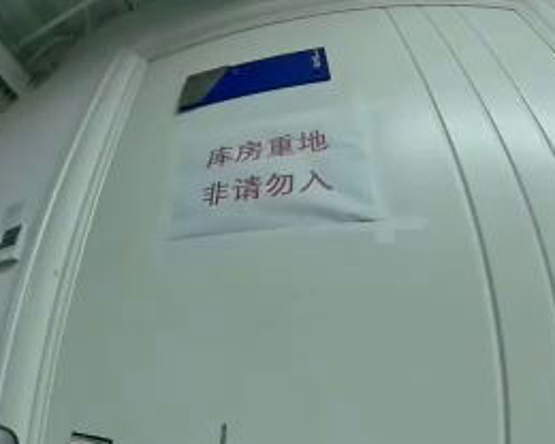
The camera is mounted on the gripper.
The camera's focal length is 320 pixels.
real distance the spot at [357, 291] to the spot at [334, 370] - 9 cm.
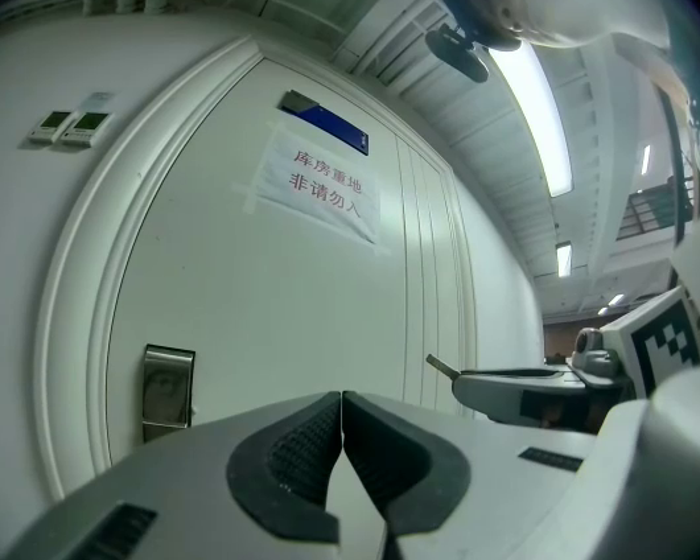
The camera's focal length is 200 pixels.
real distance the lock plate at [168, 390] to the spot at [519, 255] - 322 cm.
